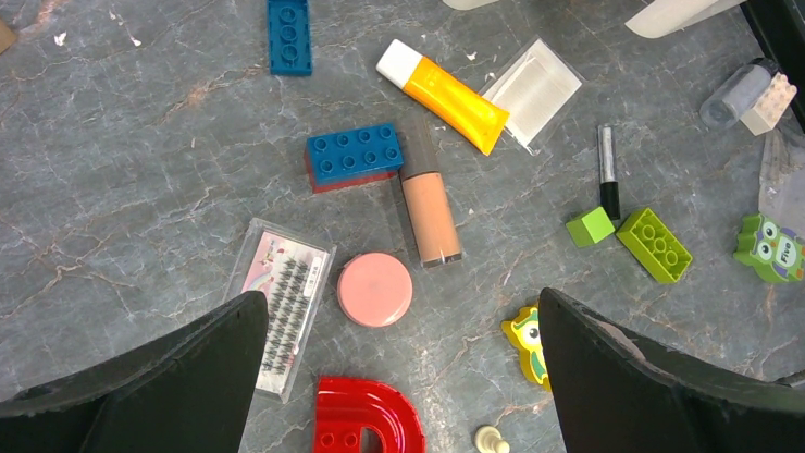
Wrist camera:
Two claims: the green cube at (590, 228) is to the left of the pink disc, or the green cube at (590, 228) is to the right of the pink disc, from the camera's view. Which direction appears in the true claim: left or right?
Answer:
right
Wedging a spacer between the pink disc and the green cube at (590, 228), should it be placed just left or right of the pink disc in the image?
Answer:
right
